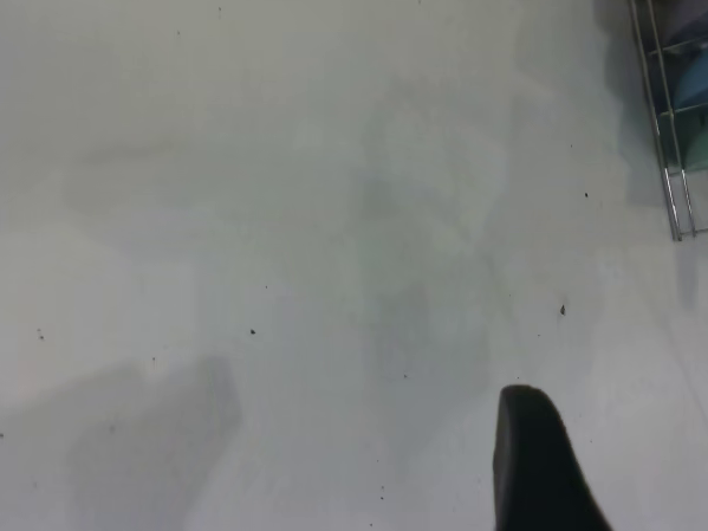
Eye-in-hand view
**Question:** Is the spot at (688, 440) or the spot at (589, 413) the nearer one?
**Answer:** the spot at (589, 413)

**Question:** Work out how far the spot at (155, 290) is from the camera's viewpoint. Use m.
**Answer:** 0.190 m

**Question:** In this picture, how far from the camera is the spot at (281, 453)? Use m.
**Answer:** 0.213 m

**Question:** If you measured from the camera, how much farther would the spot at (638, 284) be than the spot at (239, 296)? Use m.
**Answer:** 0.183 m

